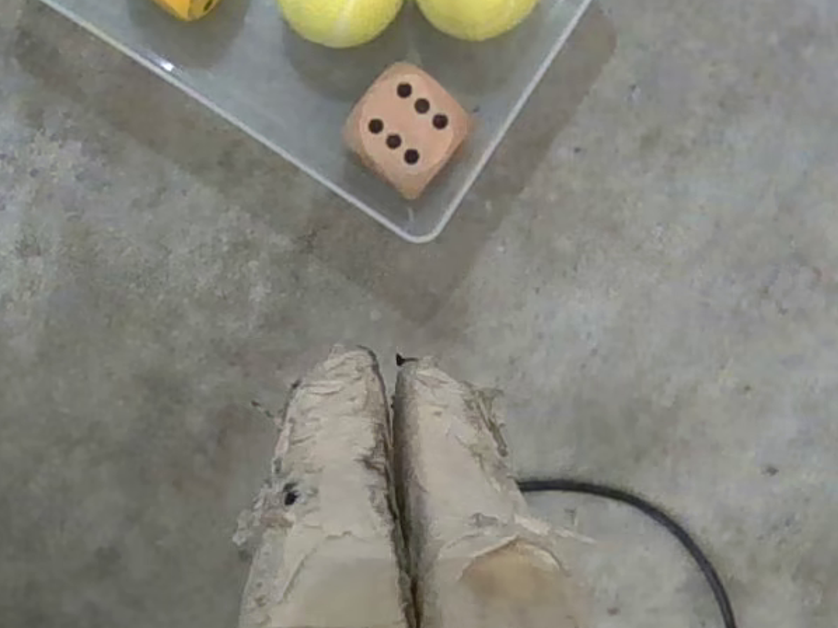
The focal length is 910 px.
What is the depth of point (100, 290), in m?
0.502
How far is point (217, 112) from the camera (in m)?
0.481
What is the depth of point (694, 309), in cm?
48.1
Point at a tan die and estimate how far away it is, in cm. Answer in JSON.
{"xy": [408, 131], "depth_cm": 42.6}
